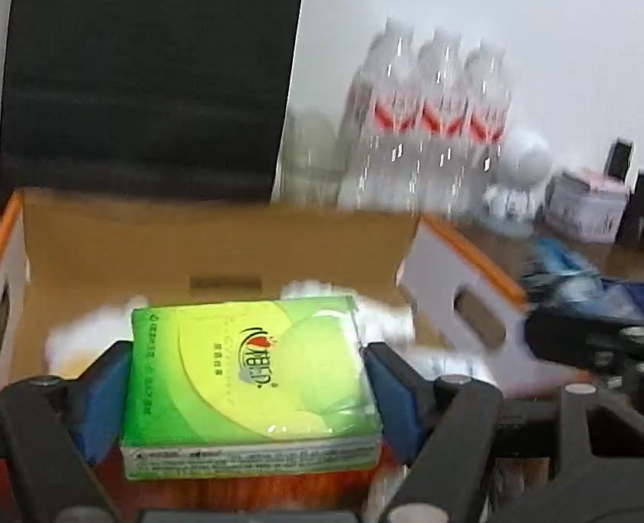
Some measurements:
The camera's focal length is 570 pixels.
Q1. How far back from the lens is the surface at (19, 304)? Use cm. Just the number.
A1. 35.3

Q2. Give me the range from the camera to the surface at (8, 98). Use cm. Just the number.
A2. 42.6

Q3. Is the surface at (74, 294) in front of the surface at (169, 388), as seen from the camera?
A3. no

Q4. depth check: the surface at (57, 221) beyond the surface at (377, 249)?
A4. no

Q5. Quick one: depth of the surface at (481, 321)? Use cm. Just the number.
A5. 41.2

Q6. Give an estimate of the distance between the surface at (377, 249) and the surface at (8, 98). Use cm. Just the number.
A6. 34.6

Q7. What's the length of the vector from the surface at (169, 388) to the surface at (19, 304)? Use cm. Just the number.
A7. 27.3

